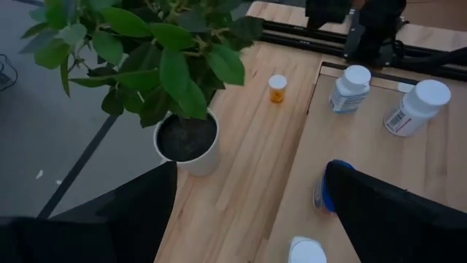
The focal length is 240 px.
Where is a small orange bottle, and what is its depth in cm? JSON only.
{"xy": [278, 80], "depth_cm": 58.7}
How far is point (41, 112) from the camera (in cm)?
185.1
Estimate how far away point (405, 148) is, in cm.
38.8
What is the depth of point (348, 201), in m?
0.09
